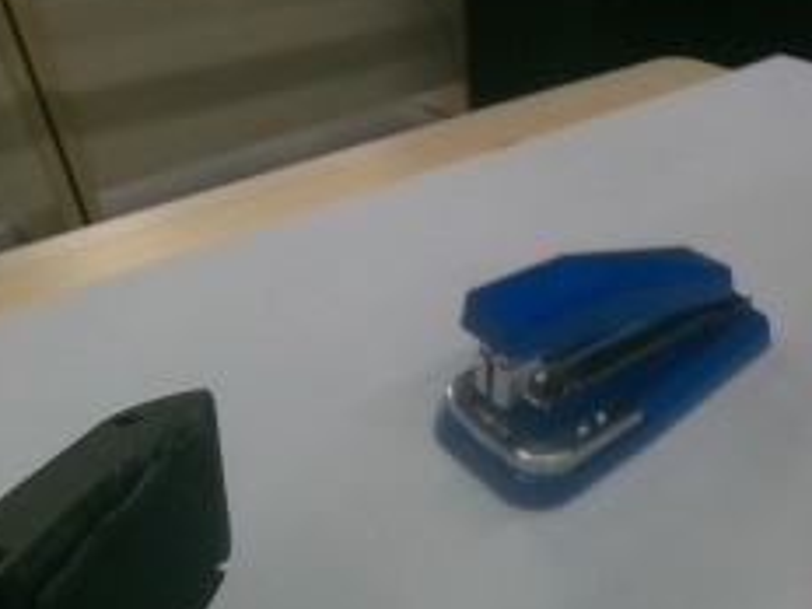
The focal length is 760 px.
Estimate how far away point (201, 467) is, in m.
0.082
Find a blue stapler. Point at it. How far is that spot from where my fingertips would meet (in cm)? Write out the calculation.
Where the fingertips would meet: at (563, 415), depth ≈ 11.2 cm
Blue stapler: at (614, 330), depth ≈ 25.1 cm
Ahead = object depth − fingertip depth = 25.1 − 11.2 = 13.9 cm
Right of the fingertips ≈ 3.0 cm
Down from the fingertips ≈ -2.0 cm
Straight-line distance = √(ahead² + right² + down²) = √(13.9² + 3.0² + (-2.0)²) = 14.4 cm
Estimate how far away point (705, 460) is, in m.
0.247
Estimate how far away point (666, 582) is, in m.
0.210
